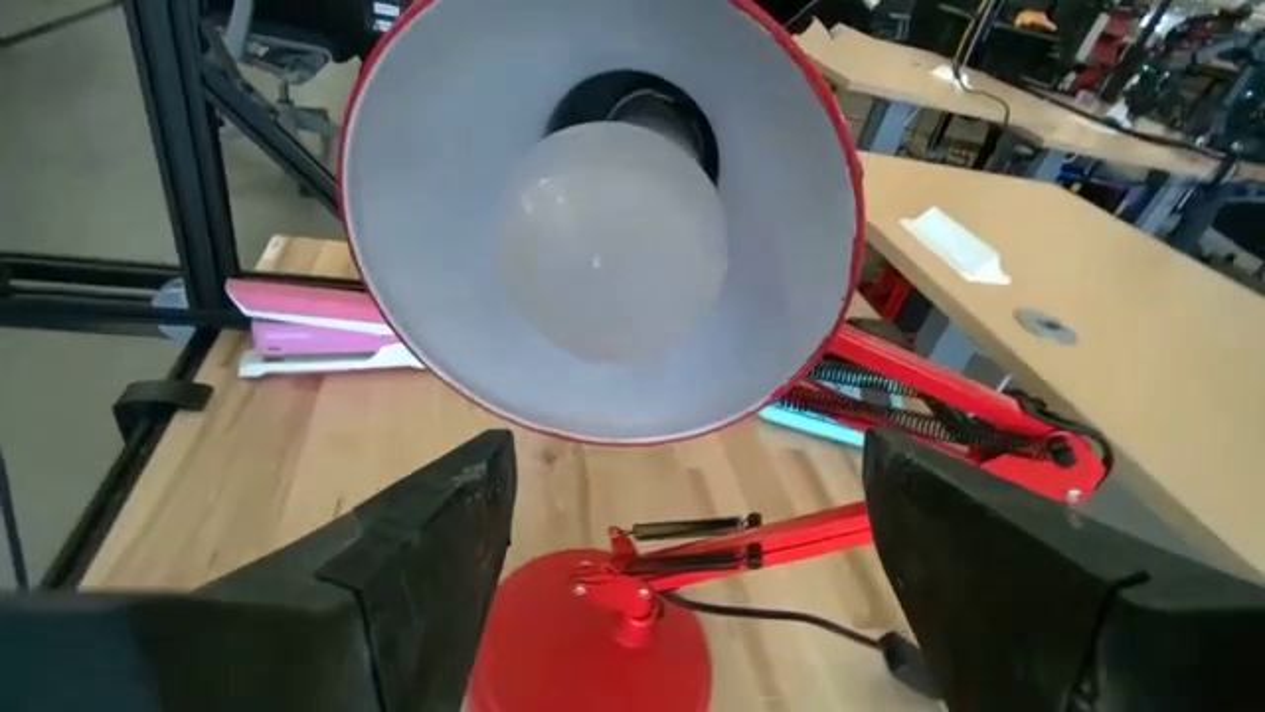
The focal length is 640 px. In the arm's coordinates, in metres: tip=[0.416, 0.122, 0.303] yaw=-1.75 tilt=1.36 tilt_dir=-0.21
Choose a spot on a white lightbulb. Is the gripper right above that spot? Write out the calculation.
White lightbulb: pixel (603, 238)
Where the gripper would land: below the picture
Gap right in the picture ≈ -0.020 m
Gap up in the picture ≈ 0.062 m
Picture right, in the arm's axes = (cos(yaw), sin(yaw)) = (cos(-1.75), sin(-1.75)) = (-0.178, -0.984)
Picture up, in the arm's axes = (-sin(yaw), cos(yaw)) = (0.984, -0.178)
Move = gap right × picture right + gap up × picture up = -0.020 × (-0.178, -0.984) + 0.062 × (0.984, -0.178) = (0.065, 0.009) m
New position = tip + move = (0.416, 0.122) + (0.065, 0.009) = (0.481, 0.131) m
Distance to move = √(0.065² + 0.009²) = 0.066 m
Lined up (within 0.02 m)? 0.066 ≥ 0.02, so no
